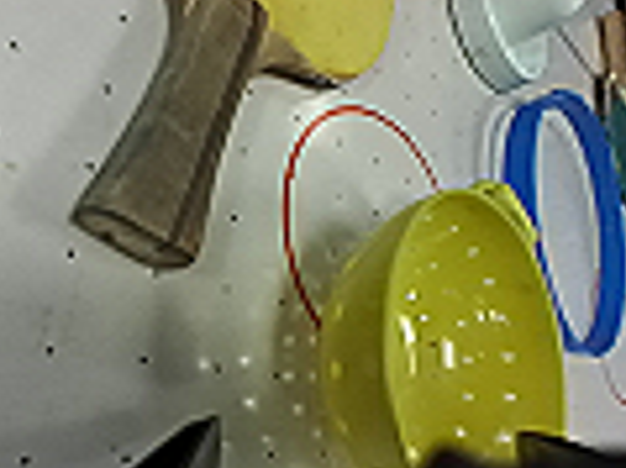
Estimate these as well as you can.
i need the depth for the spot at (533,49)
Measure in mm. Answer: Approx. 357 mm
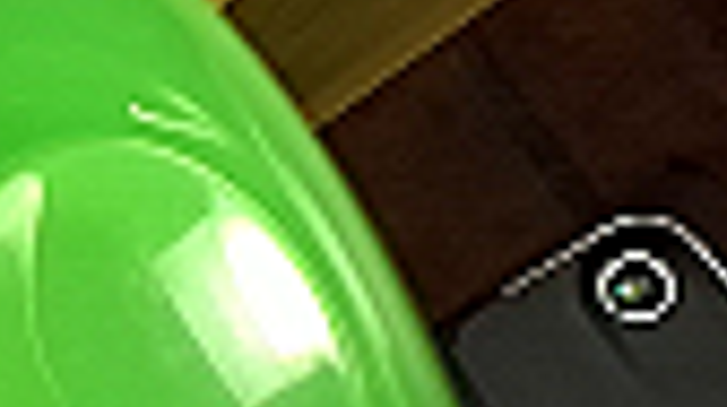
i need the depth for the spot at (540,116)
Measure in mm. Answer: Approx. 938 mm
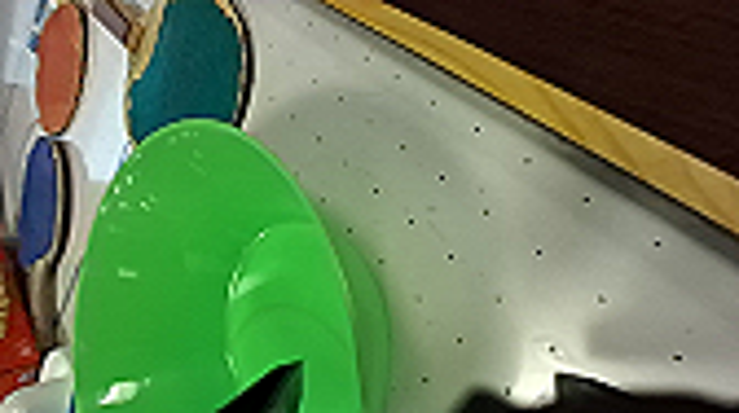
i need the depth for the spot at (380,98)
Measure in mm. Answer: Approx. 199 mm
